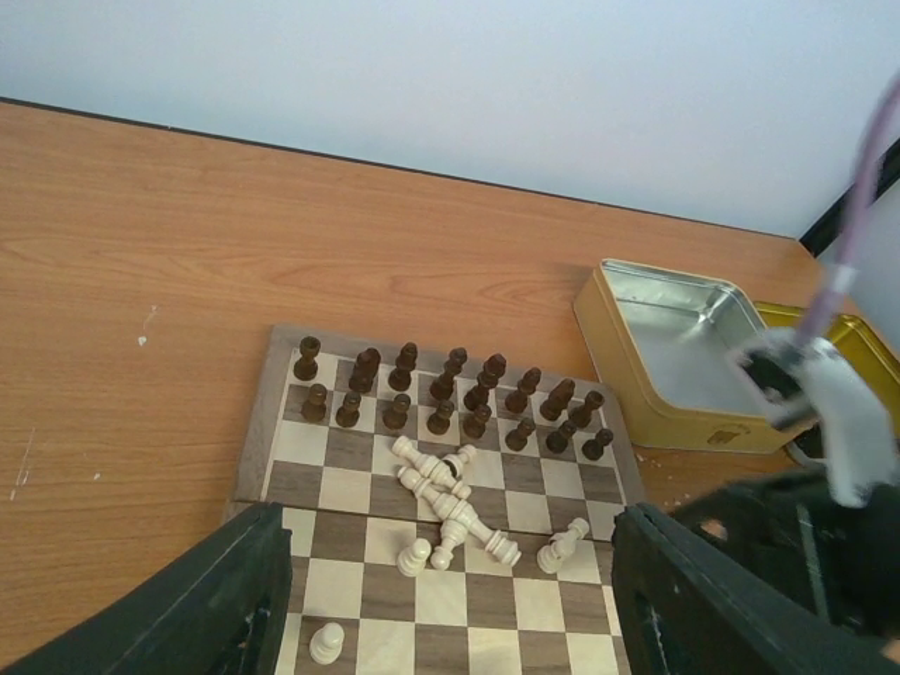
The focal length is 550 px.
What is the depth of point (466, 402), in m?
0.412
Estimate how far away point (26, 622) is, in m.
0.271
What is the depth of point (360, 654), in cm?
28.3
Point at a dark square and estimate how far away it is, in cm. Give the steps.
Pixel: (296, 484)
Edge pixels: (270, 480), (320, 489)
Span in the image = √((320 - 270)² + (489 - 480)²) = 51 px
Physical span ≈ 3.0 cm
Distance = focal length · physical span / span in the image = 550 · 3.0 / 51 = 32.4 cm
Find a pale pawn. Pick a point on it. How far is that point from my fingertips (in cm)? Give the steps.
Where the fingertips would meet: pixel (453, 540), depth ≈ 9.5 cm
Pale pawn: pixel (557, 551), depth ≈ 34.4 cm
Forward = object depth - fingertip depth = 34.4 - 9.5 = 24.9 cm
Right of the fingertips ≈ 6.9 cm
Down from the fingertips ≈ 9.9 cm
Distance = √(forward² + right² + down²) = √(24.9² + 6.9² + 9.9²) = 27.7 cm
